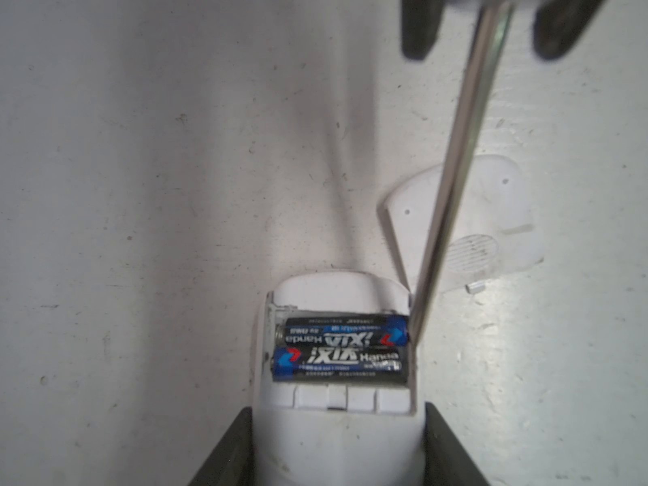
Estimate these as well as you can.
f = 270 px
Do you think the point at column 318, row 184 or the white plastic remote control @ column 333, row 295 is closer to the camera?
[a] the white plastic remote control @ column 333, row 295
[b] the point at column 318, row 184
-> [a] the white plastic remote control @ column 333, row 295
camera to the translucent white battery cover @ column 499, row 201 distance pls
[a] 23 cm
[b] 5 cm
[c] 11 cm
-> [c] 11 cm
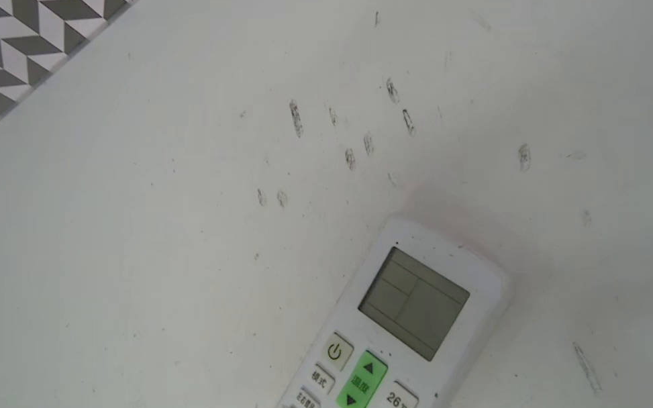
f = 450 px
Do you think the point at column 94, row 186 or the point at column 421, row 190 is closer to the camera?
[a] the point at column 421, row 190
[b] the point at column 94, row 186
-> [a] the point at column 421, row 190
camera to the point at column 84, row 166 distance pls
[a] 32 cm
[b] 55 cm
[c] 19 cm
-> [a] 32 cm
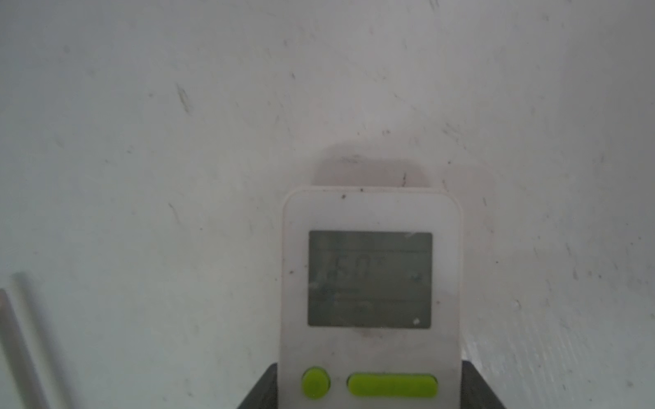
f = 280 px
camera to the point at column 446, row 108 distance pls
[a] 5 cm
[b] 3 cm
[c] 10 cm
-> [c] 10 cm
